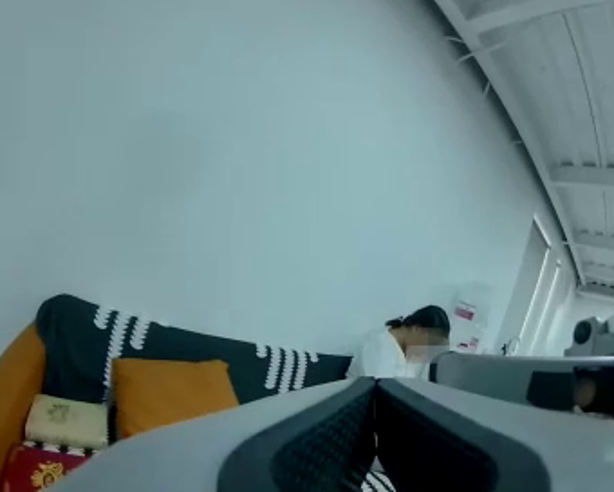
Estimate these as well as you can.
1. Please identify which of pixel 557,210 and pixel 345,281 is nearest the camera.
Pixel 345,281.
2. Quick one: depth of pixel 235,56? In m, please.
0.93 m.
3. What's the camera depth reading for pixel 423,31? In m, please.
1.32 m.
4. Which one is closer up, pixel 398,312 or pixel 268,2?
Pixel 268,2.
